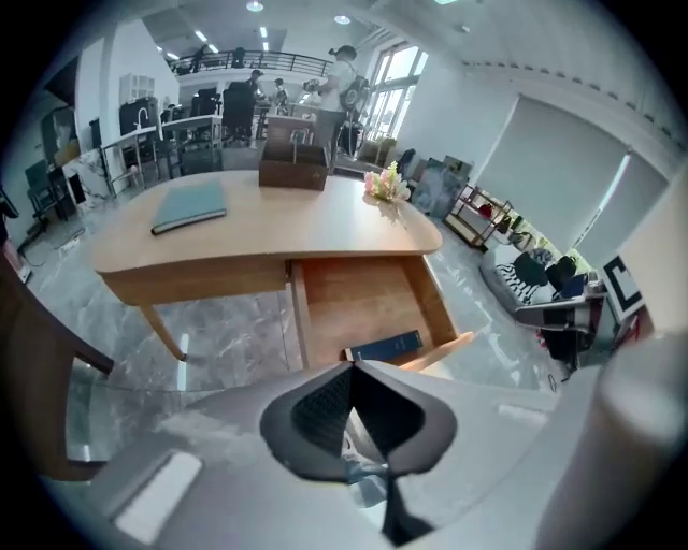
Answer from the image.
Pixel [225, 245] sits 20.8 centimetres from the camera.
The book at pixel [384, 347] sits 30.1 centimetres from the camera.
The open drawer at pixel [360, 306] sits 35.1 centimetres from the camera.
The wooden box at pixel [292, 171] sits 38.2 centimetres from the camera.
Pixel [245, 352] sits 48.0 centimetres from the camera.
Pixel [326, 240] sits 27.7 centimetres from the camera.
